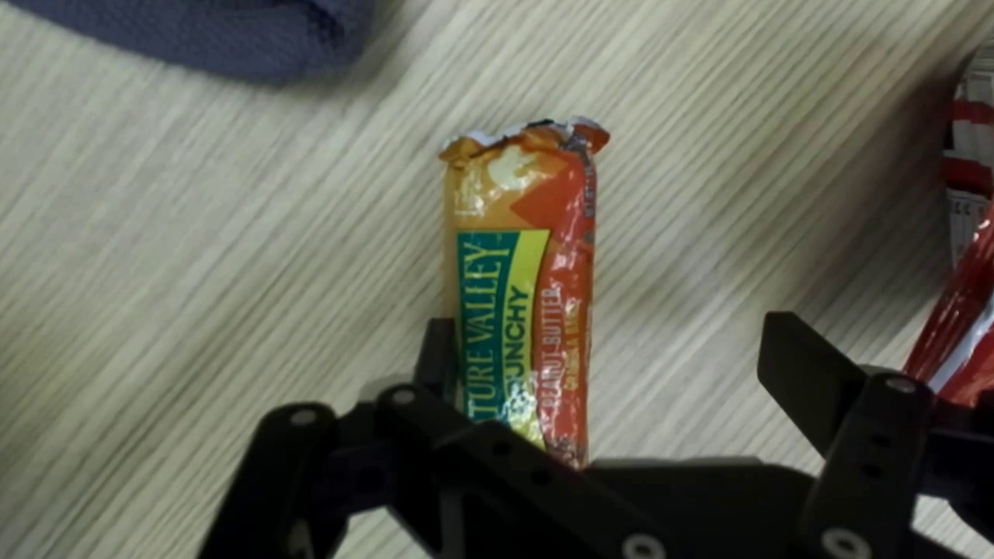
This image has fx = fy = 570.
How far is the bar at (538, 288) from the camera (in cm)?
15.7
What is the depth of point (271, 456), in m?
0.094
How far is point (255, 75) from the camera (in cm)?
14.6
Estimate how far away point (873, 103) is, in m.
0.183
